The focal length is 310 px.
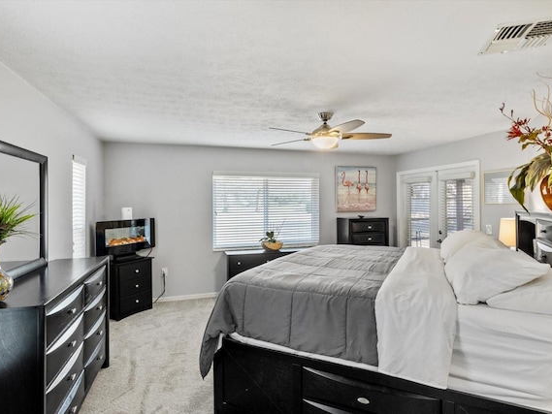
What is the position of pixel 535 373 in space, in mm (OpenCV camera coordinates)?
(1216, 783, 1442)

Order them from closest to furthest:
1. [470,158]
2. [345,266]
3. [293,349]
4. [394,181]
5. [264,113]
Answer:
[293,349] < [345,266] < [264,113] < [470,158] < [394,181]

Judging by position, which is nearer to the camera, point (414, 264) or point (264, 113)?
point (414, 264)

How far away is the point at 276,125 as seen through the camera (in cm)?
378

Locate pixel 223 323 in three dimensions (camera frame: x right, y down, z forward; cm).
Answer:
(-36, 81, 219)

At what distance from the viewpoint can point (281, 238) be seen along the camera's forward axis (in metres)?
5.64

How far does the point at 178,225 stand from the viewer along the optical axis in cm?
507

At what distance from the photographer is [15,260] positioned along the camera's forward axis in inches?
86.4

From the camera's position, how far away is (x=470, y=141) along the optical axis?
4511mm

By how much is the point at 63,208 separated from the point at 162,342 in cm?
175

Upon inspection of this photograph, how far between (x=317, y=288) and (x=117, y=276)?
320 cm

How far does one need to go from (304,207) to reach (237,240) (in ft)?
4.51

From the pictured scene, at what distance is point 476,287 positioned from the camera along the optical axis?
64.2 inches

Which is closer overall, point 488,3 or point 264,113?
point 488,3

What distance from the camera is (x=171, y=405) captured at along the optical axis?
2.38 m

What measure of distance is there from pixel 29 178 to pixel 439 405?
10.4 ft

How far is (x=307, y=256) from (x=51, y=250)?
241 centimetres

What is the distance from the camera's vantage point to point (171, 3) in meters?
1.51

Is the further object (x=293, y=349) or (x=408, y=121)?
(x=408, y=121)

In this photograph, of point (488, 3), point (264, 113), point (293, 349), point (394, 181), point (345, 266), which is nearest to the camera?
point (488, 3)

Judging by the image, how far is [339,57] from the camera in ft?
6.79

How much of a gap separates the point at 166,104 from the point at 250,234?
2.89 metres

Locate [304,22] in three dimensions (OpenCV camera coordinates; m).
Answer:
(0.15, -0.98, 1.67)
